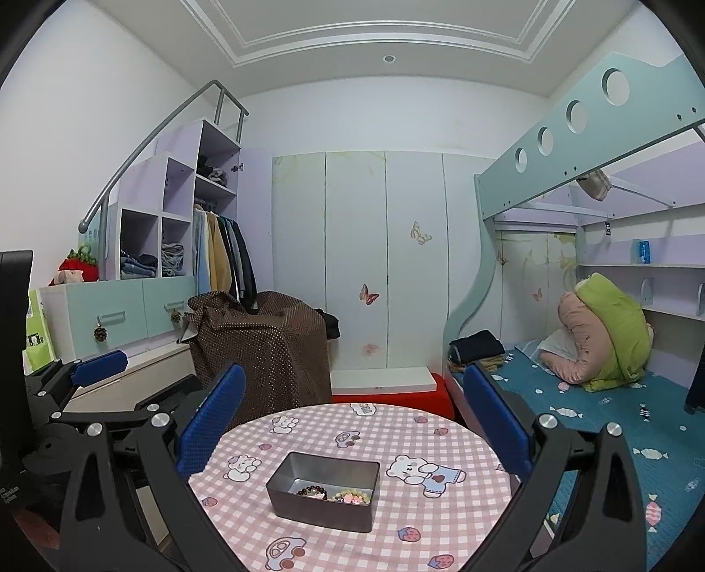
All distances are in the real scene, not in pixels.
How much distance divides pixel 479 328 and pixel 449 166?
110.9 centimetres

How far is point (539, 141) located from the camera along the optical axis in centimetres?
81.1

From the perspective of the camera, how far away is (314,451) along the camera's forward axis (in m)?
0.457

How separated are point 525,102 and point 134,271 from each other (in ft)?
9.250

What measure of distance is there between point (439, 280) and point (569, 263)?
3.581 ft

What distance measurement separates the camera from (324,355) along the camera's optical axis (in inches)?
53.52

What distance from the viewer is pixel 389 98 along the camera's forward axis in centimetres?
163.7

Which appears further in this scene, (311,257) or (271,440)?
(311,257)

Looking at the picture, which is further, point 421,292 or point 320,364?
point 421,292

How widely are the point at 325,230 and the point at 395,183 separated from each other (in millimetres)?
552

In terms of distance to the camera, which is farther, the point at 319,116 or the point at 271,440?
the point at 319,116

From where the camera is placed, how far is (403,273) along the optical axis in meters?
1.696

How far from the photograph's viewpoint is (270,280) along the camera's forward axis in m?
1.702

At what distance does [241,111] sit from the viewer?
1565 millimetres

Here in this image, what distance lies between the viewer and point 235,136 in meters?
1.705

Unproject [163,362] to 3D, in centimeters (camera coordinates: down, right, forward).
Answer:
(29.3, -72.3, 83.2)

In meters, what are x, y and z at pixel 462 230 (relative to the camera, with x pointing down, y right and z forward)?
(-0.362, 0.718, 1.646)
